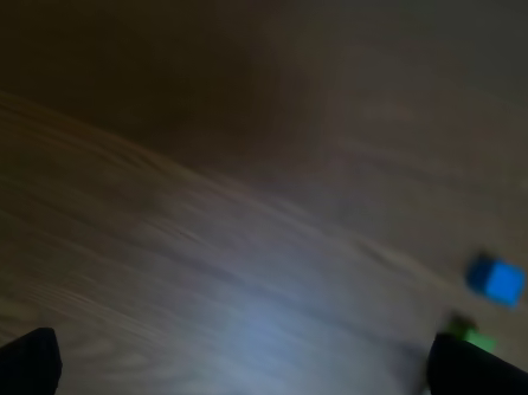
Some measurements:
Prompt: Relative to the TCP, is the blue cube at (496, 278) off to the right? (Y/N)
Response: Y

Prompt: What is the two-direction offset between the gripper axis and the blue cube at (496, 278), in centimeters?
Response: 20.2 centimeters to the right / 11.6 centimeters down

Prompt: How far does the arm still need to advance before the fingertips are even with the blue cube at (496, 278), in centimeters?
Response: 20.3 centimeters

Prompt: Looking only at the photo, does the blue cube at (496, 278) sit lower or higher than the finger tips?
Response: higher

